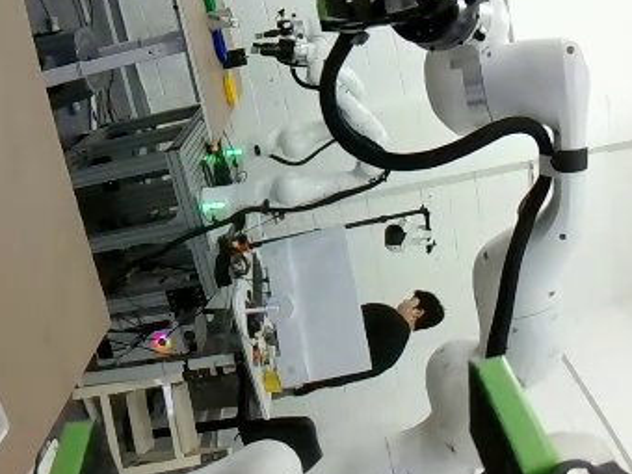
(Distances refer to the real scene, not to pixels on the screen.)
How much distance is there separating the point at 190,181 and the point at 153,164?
134 millimetres

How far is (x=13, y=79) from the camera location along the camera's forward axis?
743 mm

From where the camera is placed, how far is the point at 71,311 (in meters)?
0.81

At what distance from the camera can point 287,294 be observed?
2.25 metres

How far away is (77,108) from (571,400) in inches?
109.91

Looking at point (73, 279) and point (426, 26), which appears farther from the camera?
point (73, 279)

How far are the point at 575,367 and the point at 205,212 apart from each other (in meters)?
2.41

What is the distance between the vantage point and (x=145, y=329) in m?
2.36

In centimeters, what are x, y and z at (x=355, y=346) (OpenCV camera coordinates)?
(13.8, 37.0, 225.8)

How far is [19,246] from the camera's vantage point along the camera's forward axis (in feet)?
2.32

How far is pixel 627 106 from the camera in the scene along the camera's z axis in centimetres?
349.1

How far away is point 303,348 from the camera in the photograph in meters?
2.26

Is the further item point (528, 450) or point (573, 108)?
point (573, 108)

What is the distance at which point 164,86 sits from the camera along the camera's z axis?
11.394ft

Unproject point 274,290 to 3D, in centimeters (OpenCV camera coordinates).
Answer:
(-13.8, 18.0, 224.1)

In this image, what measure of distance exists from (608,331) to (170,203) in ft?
9.08

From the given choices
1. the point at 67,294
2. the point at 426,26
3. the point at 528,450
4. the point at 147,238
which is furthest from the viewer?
the point at 147,238

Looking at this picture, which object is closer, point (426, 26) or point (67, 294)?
point (426, 26)

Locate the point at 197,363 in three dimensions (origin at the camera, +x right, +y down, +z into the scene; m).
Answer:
(-0.429, 0.468, 2.425)

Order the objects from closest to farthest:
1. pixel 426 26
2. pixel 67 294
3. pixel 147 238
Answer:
pixel 426 26 → pixel 67 294 → pixel 147 238

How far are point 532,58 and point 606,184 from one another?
11.114 feet

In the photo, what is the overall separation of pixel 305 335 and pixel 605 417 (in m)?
1.83

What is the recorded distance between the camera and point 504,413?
0.11 m
